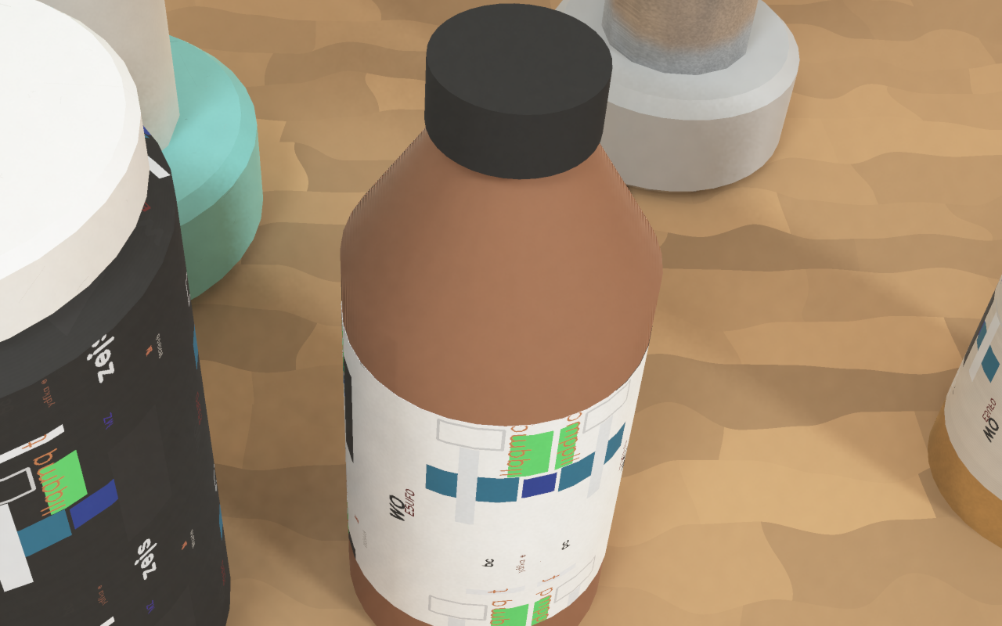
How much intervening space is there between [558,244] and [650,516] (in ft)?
0.413

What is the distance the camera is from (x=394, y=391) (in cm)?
24.6

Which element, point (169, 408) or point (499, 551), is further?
point (499, 551)

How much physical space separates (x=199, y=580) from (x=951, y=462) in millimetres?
184

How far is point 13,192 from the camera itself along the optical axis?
0.196 metres

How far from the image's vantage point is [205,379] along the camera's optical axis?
0.356m

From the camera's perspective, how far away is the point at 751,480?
34.5cm

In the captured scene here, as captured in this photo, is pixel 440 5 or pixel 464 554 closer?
pixel 464 554

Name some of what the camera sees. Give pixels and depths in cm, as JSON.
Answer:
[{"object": "bottle", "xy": [494, 334], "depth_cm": 23.1}]

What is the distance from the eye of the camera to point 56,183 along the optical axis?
198 millimetres

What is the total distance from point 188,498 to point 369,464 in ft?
0.117

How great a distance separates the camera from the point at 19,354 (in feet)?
0.647

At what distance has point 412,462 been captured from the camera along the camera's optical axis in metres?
0.256

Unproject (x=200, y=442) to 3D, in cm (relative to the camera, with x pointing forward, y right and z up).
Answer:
(25.6, -5.6, -2.4)

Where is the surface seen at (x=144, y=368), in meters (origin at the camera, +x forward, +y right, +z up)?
(0.220, -0.057, -0.009)

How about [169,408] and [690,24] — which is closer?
[169,408]

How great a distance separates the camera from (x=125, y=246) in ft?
0.695

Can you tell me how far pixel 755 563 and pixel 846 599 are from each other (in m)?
0.022
